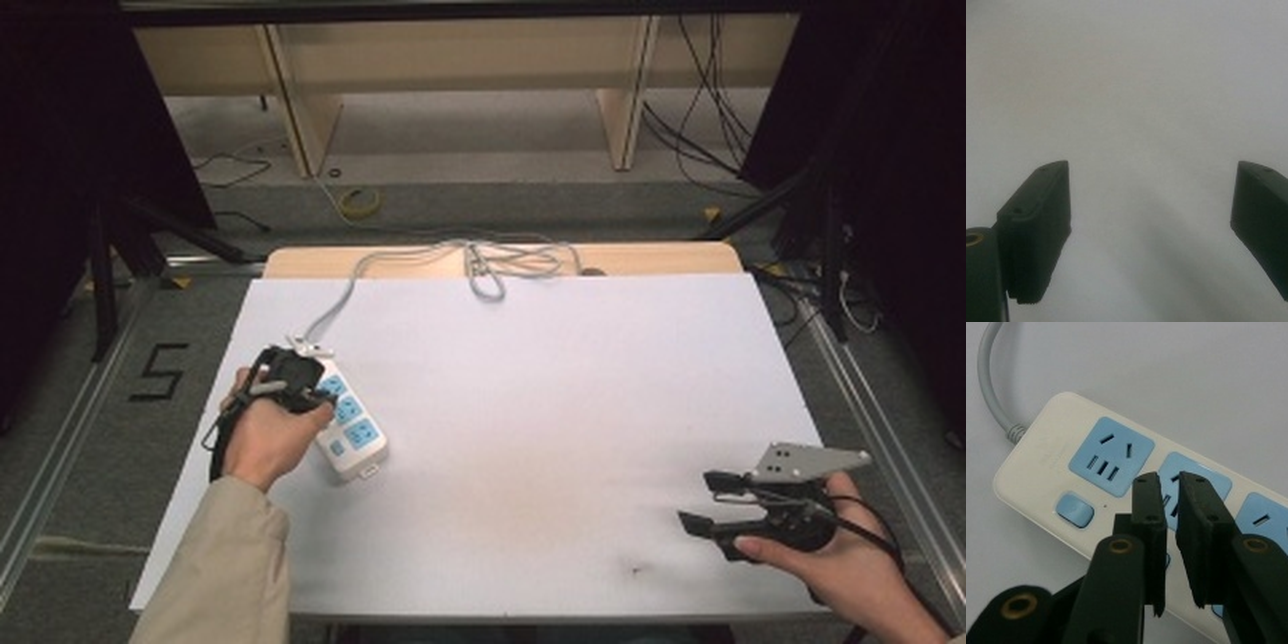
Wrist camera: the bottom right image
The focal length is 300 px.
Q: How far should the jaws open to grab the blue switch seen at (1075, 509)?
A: 0.5 inches.
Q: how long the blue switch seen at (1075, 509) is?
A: 0.7 inches.
